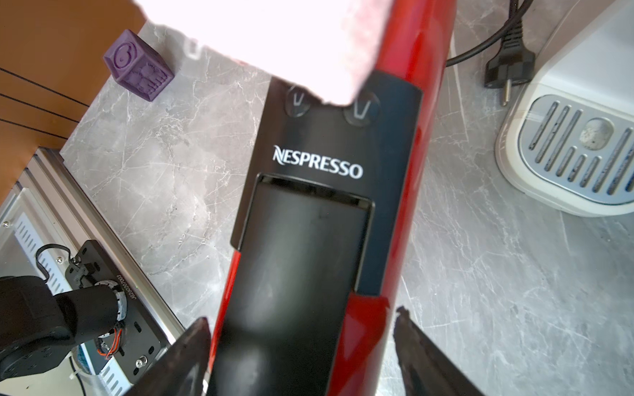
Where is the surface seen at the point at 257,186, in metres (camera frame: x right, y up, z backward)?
(-0.023, 0.004, -0.090)

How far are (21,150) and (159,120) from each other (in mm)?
277

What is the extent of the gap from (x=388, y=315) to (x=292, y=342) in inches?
1.57

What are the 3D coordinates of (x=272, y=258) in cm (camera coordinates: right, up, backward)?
(-1.6, -1.9, -8.3)

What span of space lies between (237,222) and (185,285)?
0.282 meters

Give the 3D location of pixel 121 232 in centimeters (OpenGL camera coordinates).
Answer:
(-29.6, -4.9, -34.7)

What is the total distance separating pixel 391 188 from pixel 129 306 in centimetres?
39.8

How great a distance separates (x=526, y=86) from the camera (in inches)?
9.74

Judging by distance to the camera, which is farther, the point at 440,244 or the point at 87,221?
the point at 87,221

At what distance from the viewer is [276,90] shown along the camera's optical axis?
0.091 m

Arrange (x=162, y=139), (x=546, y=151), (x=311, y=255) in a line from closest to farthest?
(x=311, y=255) < (x=546, y=151) < (x=162, y=139)

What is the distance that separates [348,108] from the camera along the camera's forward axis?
0.082 metres

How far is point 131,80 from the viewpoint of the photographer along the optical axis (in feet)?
1.048

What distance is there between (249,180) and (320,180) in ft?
0.101

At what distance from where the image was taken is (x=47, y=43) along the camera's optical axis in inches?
13.13

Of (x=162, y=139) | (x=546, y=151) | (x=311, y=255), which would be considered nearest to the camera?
(x=311, y=255)

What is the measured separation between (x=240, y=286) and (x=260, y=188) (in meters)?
0.034

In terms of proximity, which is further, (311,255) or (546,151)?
(546,151)

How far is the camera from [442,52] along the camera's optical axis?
0.107 m

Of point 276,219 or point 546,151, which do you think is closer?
point 276,219

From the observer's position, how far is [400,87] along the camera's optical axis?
8.5cm

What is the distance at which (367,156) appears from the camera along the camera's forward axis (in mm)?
83

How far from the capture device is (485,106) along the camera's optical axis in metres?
0.268
